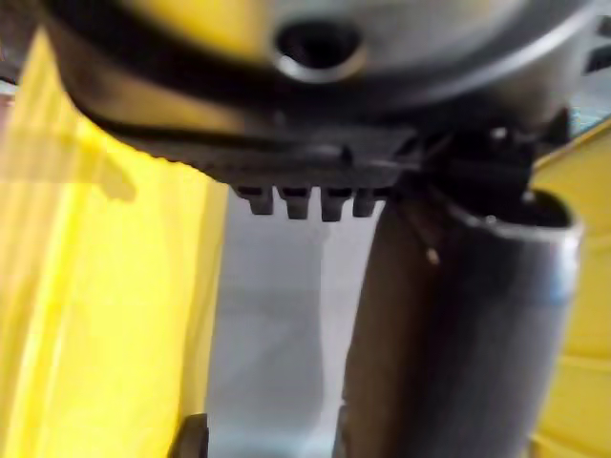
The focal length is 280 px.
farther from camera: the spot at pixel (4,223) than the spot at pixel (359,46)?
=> Yes.
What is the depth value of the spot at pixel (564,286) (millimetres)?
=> 39 millimeters.
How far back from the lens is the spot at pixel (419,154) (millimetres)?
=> 46 millimeters.
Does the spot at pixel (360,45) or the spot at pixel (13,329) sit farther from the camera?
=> The spot at pixel (13,329).
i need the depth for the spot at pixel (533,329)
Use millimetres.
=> 41 millimeters.
